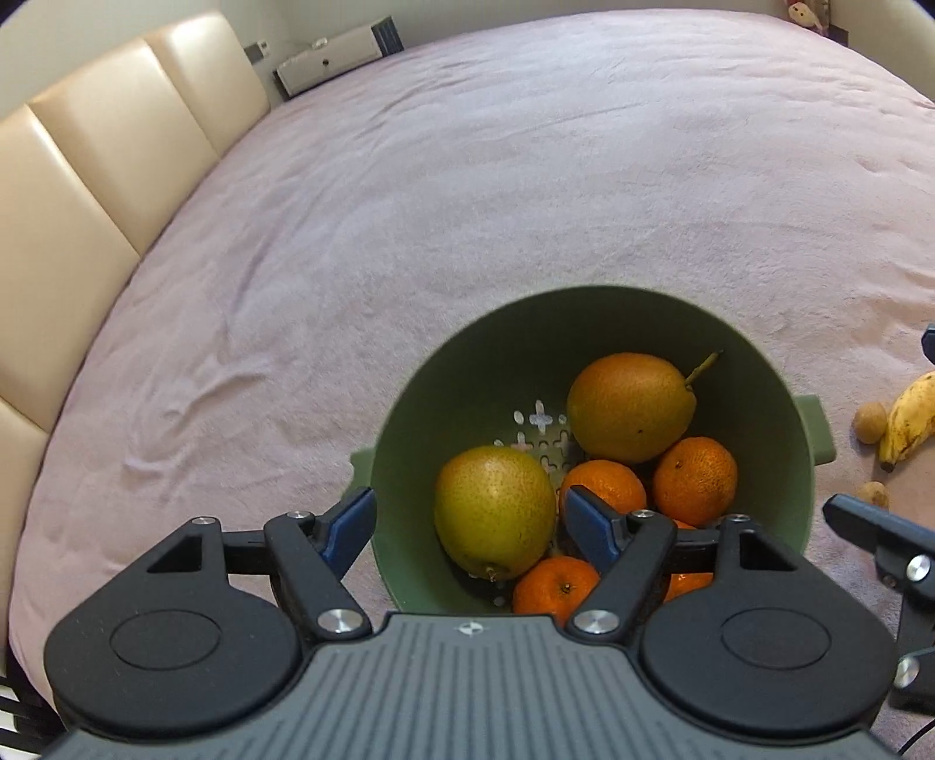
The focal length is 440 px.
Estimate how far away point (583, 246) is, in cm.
34.7
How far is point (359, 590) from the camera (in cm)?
23.9
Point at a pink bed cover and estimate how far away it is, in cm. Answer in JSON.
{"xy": [468, 193], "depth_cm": 44.5}
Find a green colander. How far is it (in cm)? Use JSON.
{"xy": [778, 404], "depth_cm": 16.1}
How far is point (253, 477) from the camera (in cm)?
31.1
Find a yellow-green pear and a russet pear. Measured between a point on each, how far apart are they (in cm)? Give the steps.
Yellow-green pear: at (495, 510), depth ≈ 18.8 cm
Russet pear: at (632, 407), depth ≈ 19.9 cm
Difference in the image plane ≈ 8.0 cm
Depth difference = 19.9 - 18.8 = 1.1 cm
Distance = sqrt(difference in the image plane^2 + depth difference^2) = sqrt(8.0^2 + 1.1^2) = 8.1 cm
